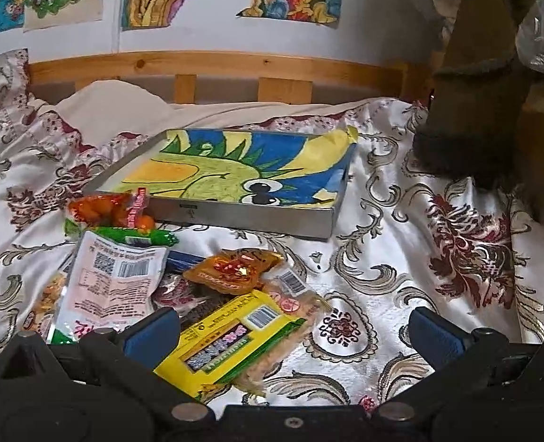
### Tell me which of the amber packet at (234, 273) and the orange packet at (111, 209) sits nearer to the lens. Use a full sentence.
Between the amber packet at (234, 273) and the orange packet at (111, 209), the lens is nearest to the amber packet.

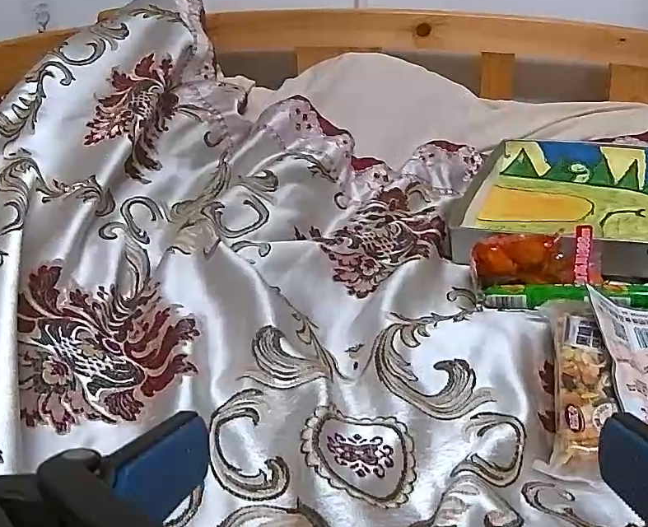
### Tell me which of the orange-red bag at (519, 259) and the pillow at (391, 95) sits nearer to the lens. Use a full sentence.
Between the orange-red bag at (519, 259) and the pillow at (391, 95), the lens is nearest to the orange-red bag.

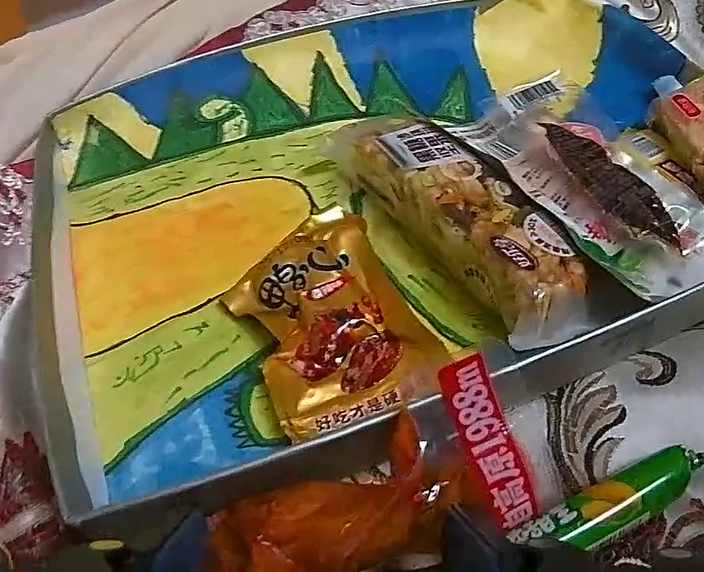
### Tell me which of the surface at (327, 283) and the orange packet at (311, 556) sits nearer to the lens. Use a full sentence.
Between the surface at (327, 283) and the orange packet at (311, 556), the lens is nearest to the orange packet at (311, 556).

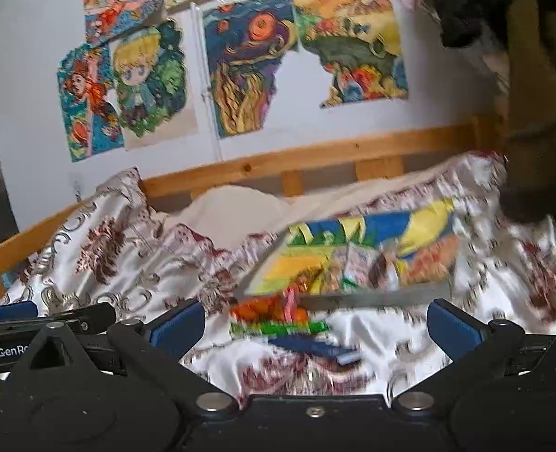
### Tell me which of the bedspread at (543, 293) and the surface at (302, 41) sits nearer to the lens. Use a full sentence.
Between the bedspread at (543, 293) and the surface at (302, 41), the lens is nearest to the bedspread at (543, 293).

